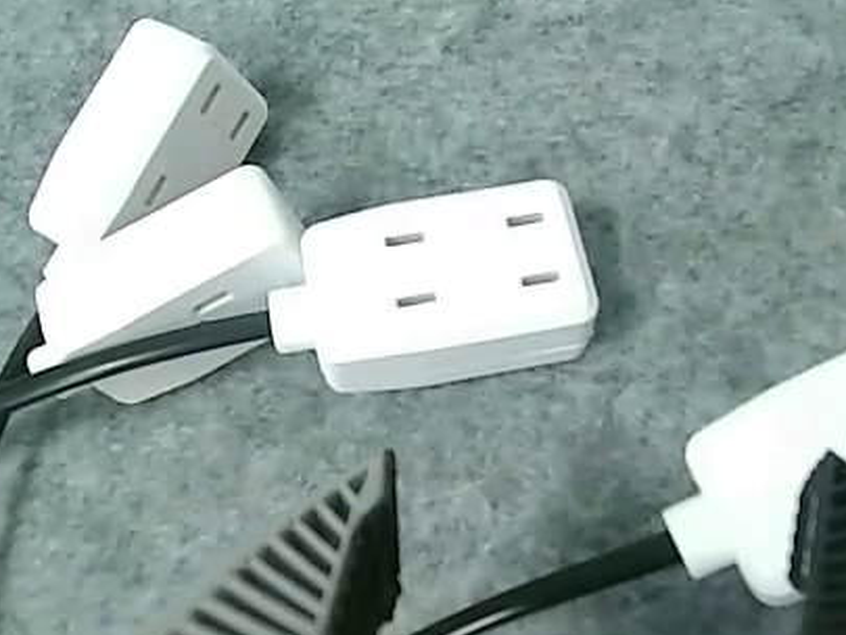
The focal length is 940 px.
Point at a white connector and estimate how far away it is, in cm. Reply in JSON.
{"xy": [170, 120], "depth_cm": 19.1}
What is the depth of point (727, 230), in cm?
18.6
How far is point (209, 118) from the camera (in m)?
0.20
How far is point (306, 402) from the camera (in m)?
0.19
